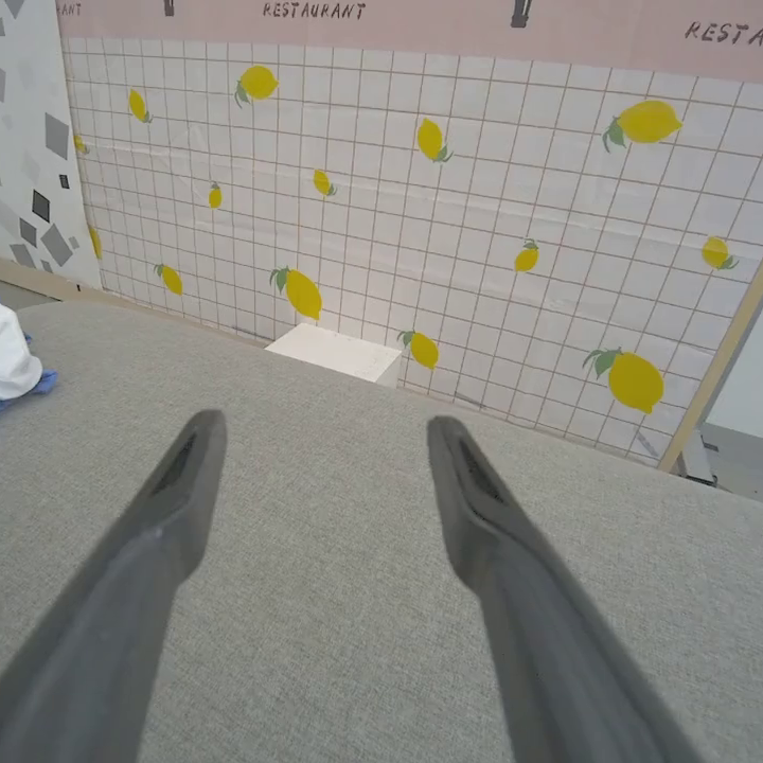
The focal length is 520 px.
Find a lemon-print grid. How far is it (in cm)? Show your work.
Location: (407, 245)
Endpoints: (86, 200), (749, 279)
Span in pixels = √((749 − 86)² + (279 − 200)²) = 668 px
Physical span ≈ 125.7 cm
Distance = focal length × physical span ÷ span in pixels = 520 × 125.7 ÷ 668 = 97.9 cm
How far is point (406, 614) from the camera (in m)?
0.25
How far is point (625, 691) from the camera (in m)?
0.06
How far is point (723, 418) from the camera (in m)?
0.94
